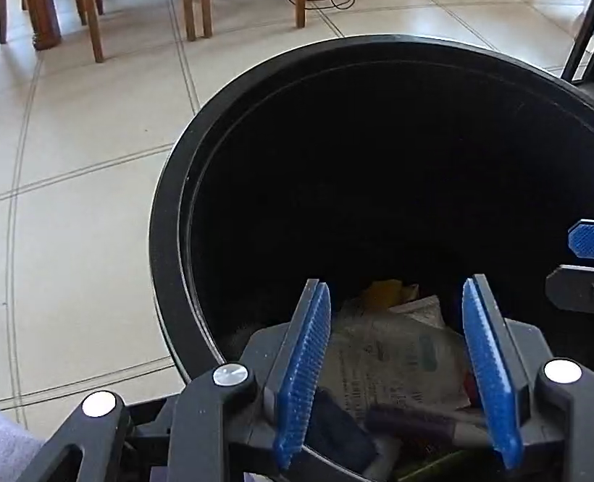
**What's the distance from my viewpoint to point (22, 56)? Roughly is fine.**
1.5 m.

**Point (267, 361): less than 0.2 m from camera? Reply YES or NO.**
YES.

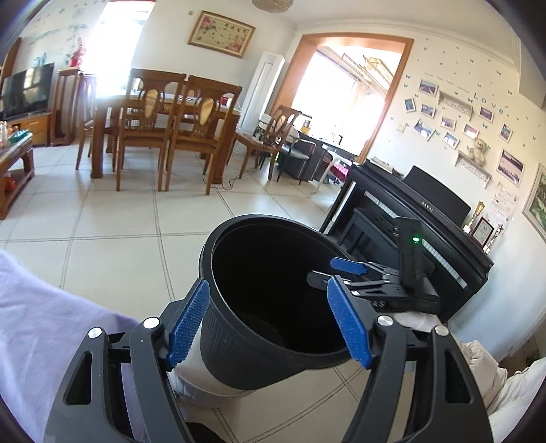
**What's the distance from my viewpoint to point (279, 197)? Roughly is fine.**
2.3 m.

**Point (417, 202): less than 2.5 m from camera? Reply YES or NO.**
YES.

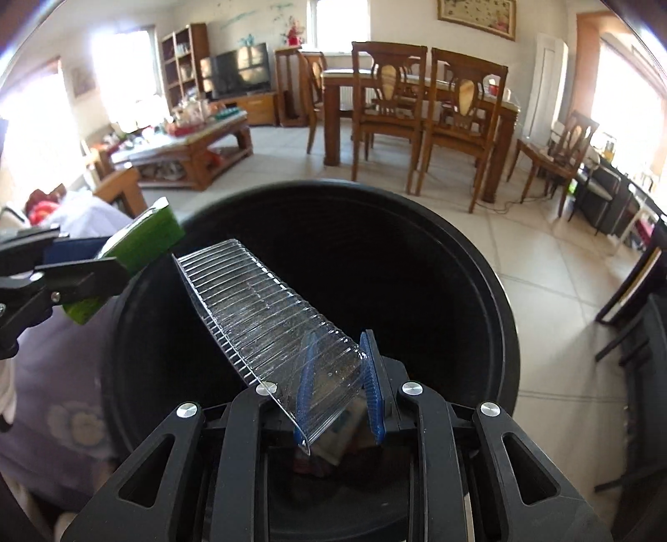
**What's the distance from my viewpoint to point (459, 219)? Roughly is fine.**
1.4 m.

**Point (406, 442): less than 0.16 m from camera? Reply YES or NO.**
YES.

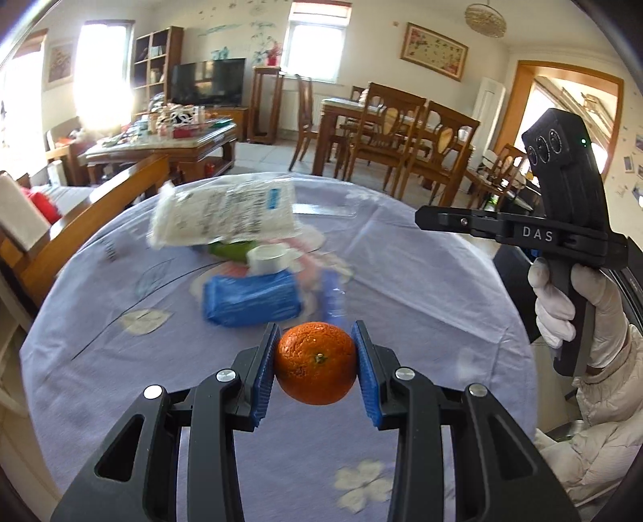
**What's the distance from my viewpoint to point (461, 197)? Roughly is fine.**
2.7 m.

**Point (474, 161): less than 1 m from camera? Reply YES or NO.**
NO.

